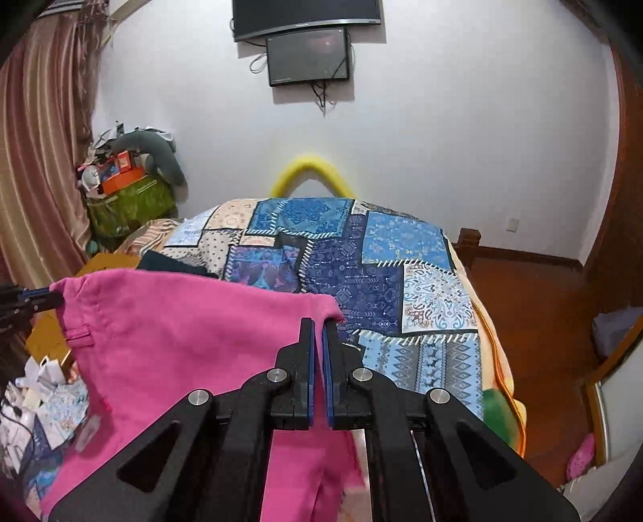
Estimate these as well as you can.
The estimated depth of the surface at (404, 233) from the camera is 531 mm.
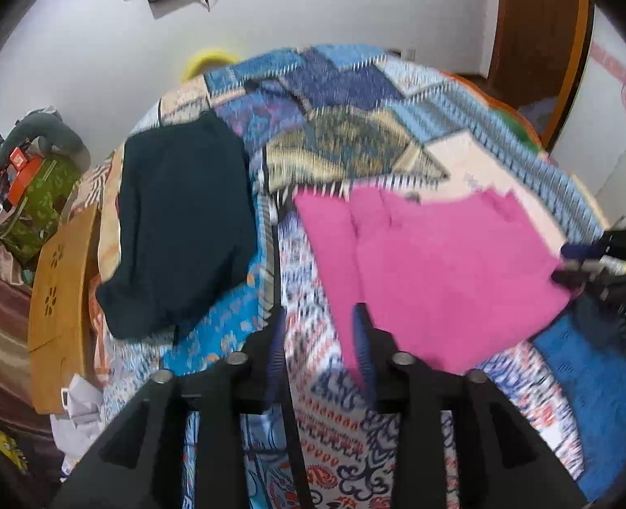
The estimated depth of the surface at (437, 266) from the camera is 164 mm.
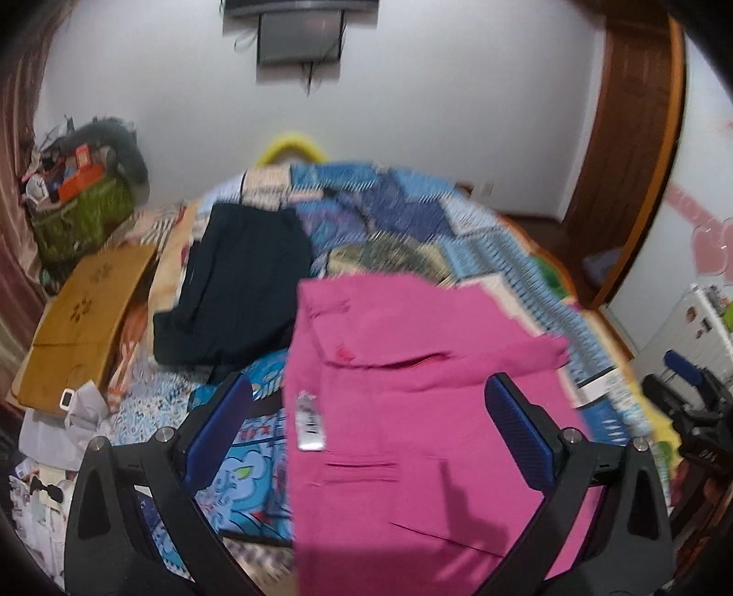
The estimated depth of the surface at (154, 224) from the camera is 722 mm.
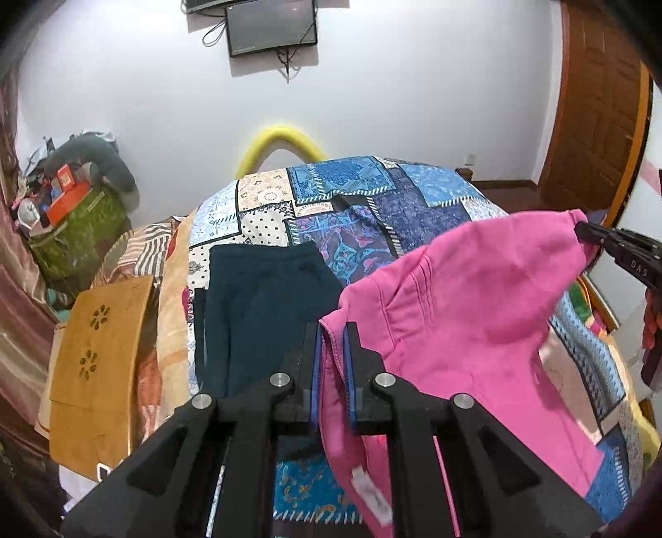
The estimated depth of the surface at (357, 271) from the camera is 446 mm.
